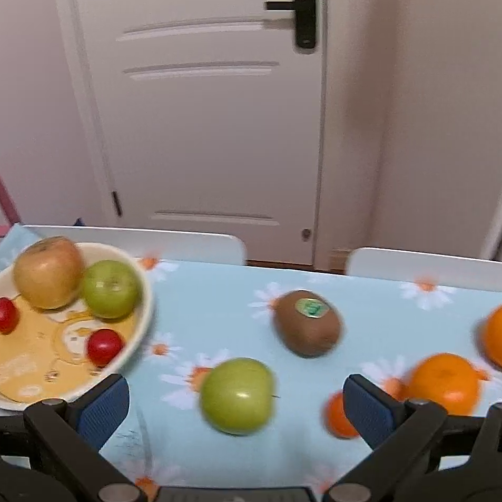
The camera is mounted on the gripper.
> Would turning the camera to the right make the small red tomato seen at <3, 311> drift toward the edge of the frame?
Yes
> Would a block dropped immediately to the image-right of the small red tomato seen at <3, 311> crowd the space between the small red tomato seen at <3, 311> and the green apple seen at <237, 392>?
Yes
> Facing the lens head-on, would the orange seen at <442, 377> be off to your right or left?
Left
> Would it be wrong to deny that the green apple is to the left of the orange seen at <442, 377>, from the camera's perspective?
Yes
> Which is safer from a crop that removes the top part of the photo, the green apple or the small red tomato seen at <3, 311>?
The green apple
